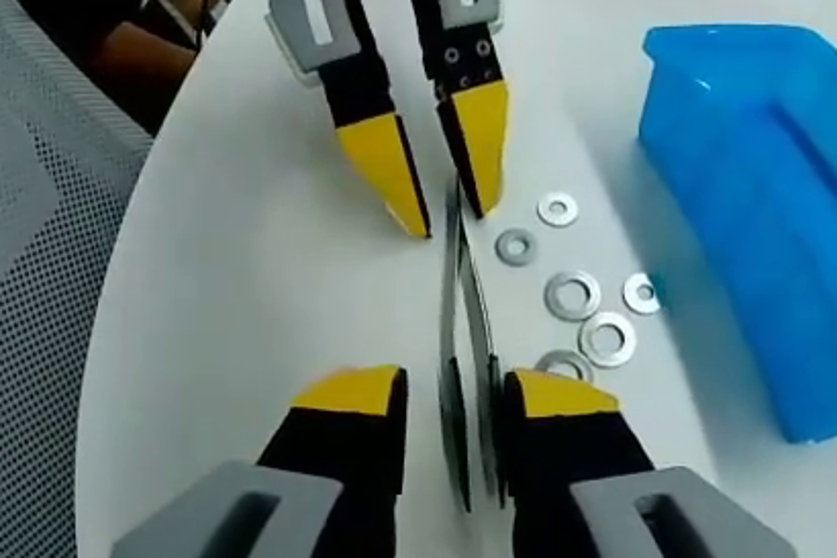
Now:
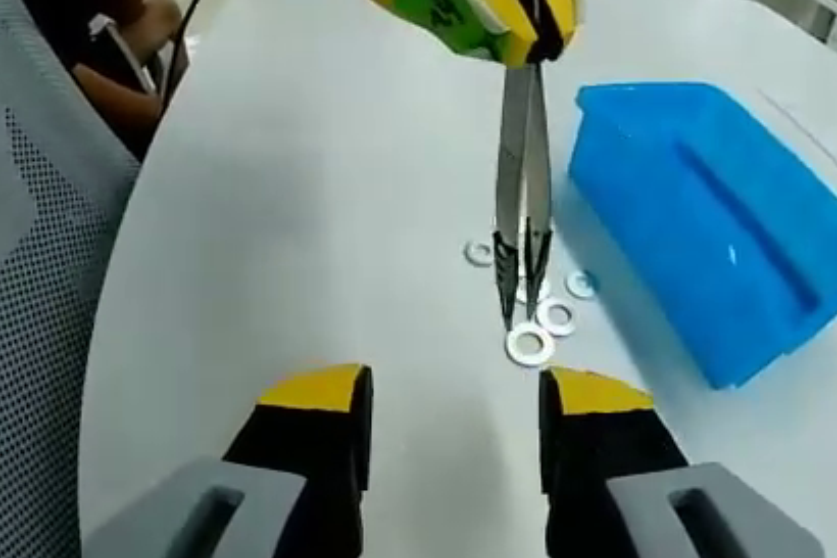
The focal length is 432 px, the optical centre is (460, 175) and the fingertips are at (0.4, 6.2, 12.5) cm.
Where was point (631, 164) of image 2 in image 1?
[712, 128]
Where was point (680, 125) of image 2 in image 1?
[774, 78]
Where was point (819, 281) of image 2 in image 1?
out of view
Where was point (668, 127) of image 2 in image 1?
[759, 81]
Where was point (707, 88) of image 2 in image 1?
[805, 33]
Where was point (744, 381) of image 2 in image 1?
[826, 437]
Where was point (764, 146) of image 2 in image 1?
out of view
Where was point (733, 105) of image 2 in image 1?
[836, 54]
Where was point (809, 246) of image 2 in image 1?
out of view
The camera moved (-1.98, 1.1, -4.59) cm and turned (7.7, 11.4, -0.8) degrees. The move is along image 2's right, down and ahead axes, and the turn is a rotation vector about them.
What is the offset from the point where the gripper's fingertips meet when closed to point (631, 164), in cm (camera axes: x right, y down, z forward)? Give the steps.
In image 1: (712, 128)
Lens distortion: too large to triangulate
Depth ≈ 19.1 cm
Right of the camera ≈ 8.0 cm
Down from the camera ≈ -0.5 cm
Offset = (right, down, depth) - fingertips = (8.0, -0.5, 19.1) - (0.4, 6.2, 12.5) = (7.6, -6.7, 6.6) cm
Between the fingers? no
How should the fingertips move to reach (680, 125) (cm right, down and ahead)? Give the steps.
In image 1: (774, 78)
Lens distortion: too large to triangulate
Depth ≈ 26.7 cm
Right of the camera ≈ 15.1 cm
Down from the camera ≈ -3.4 cm
Offset = (right, down, depth) - fingertips = (15.1, -3.4, 26.7) - (0.4, 6.2, 12.5) = (14.7, -9.6, 14.2) cm
Between the fingers? no
